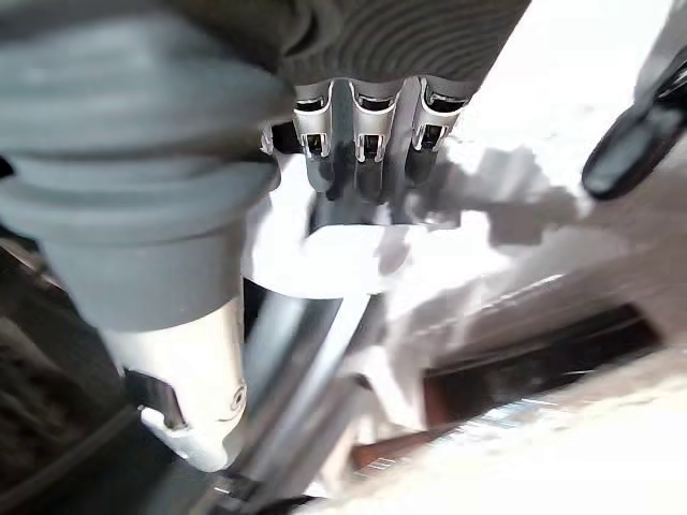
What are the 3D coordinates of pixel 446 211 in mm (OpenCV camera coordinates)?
(193, -101, 551)

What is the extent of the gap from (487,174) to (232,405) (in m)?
0.542

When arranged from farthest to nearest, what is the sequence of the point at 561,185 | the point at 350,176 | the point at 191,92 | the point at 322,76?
the point at 561,185
the point at 350,176
the point at 322,76
the point at 191,92

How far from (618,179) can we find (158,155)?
66.2 centimetres

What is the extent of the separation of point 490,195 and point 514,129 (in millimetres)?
97

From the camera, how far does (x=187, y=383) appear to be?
0.080 m

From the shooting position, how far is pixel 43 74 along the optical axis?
4.2cm

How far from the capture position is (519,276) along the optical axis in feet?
1.866

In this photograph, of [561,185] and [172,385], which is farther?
[561,185]

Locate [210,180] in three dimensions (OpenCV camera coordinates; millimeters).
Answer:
(-20, -16, 58)

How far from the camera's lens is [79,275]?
62mm

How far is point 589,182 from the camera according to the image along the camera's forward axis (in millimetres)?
517

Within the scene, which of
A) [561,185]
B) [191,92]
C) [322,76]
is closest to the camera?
[191,92]

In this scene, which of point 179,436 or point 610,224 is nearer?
point 179,436

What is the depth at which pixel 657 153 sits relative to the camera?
1.600 feet

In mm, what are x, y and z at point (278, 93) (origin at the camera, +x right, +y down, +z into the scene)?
(-8, -30, 57)

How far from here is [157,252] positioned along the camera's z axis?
0.062 metres

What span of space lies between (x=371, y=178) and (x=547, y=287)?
0.534 metres

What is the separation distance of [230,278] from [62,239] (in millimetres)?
30

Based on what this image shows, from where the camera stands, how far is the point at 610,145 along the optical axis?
1.649ft

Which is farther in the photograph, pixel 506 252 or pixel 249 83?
pixel 506 252

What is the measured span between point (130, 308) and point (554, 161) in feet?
1.972

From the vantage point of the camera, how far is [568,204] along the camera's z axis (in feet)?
1.715
